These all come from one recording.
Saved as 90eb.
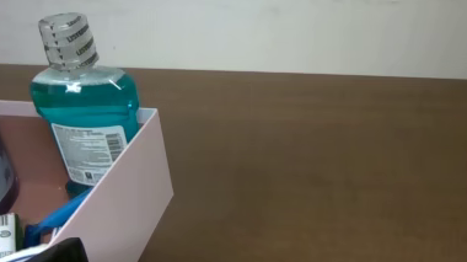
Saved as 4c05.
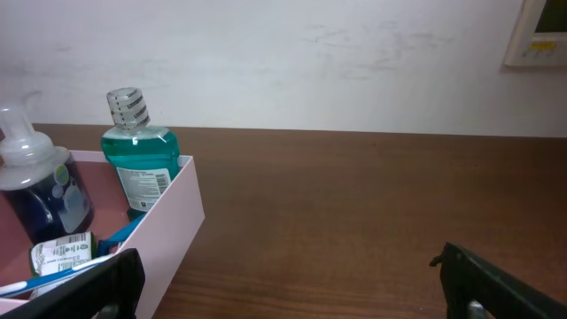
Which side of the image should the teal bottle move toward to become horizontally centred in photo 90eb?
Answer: Right
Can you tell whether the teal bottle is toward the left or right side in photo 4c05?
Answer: Left
